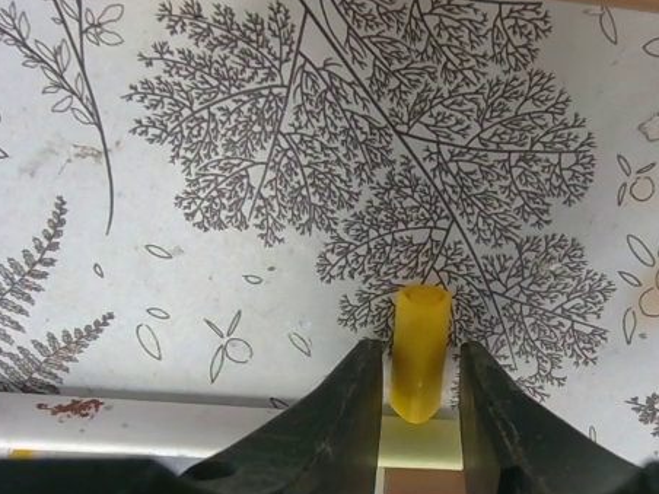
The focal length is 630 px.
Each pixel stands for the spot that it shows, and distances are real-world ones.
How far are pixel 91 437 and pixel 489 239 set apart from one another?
103 millimetres

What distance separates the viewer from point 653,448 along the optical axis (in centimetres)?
15.5

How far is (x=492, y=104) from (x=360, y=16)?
0.031 meters

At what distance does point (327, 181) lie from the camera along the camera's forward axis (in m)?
0.137

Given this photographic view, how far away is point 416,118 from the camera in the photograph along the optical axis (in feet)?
0.428

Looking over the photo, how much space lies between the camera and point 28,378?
16.3cm

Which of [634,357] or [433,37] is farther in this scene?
[634,357]

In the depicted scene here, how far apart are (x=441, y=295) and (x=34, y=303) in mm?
93

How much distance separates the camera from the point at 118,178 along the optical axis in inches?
5.59

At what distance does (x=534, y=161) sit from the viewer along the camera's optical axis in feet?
0.430

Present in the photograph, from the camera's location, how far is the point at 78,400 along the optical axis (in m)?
0.162

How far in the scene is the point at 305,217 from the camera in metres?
0.141

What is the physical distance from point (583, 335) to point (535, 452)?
7.8cm

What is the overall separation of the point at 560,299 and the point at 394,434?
52 millimetres

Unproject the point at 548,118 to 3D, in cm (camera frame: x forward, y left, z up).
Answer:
(12.8, -4.6, 2.7)

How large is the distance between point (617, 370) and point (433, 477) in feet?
0.174

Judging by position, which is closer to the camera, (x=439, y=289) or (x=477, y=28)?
(x=477, y=28)

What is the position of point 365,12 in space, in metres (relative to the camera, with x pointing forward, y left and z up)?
(0.124, -0.007, 0.045)

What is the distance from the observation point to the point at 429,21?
124 millimetres

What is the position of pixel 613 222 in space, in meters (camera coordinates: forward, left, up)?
(0.134, -0.063, 0.006)

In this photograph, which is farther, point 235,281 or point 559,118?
point 235,281
